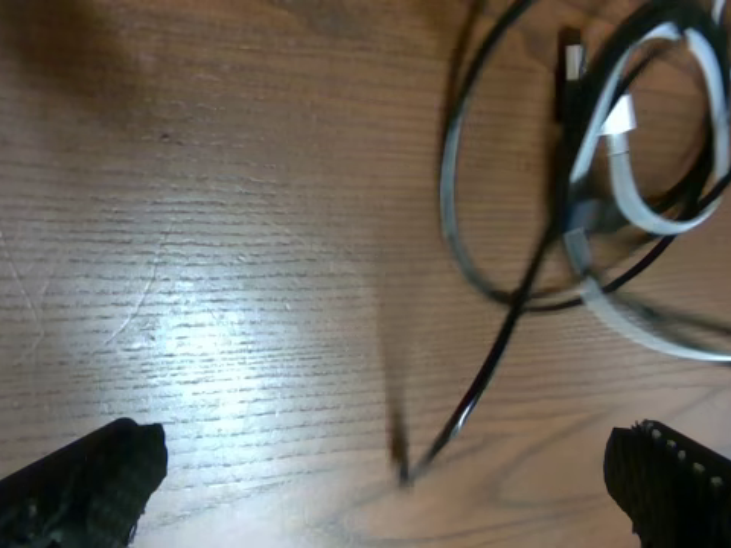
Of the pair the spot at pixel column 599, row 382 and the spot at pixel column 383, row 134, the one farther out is the spot at pixel column 599, row 382.
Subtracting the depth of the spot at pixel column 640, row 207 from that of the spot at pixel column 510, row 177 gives -1.3 inches.
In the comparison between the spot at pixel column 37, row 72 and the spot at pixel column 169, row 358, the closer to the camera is the spot at pixel column 37, row 72.
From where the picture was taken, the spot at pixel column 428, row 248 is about 7.7 inches away.
